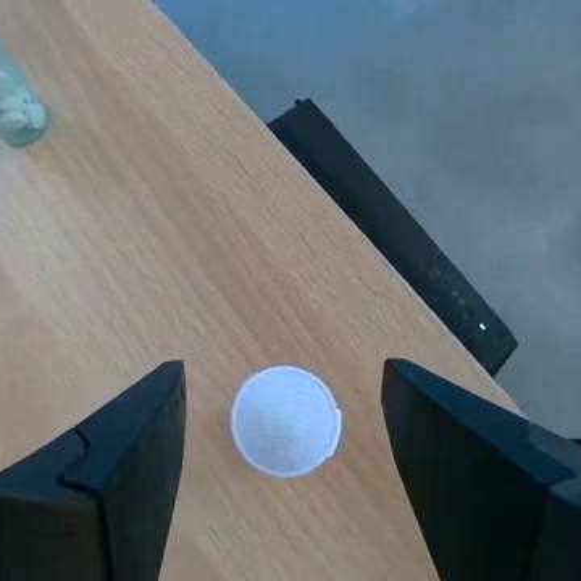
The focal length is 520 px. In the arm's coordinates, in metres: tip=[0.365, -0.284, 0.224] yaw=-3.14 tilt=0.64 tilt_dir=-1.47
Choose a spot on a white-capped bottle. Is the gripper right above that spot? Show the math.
White-capped bottle: pixel (284, 425)
Spot straight below the gripper: (292, 389)
Offset right in the picture ≈ -0.002 m
Offset up in the picture ≈ -0.009 m
Picture right, in the arm's axes = (cos(yaw), sin(yaw)) = (cos(-3.14), sin(-3.14)) = (-1.000, -0.002)
Picture up, in the arm's axes = (-sin(yaw), cos(yaw)) = (0.002, -1.000)
Move = offset right × picture right + offset up × picture up = -0.002 × (-1.000, -0.002) + (-0.009) × (0.002, -1.000) = (0.002, 0.009) m
New position = tip + move = (0.365, -0.284) + (0.002, 0.009) = (0.367, -0.275) m
Length of the move = √(0.002² + 0.009²) = 0.009 m
Lined up (within 0.02 m)? 0.009 < 0.02, so yes
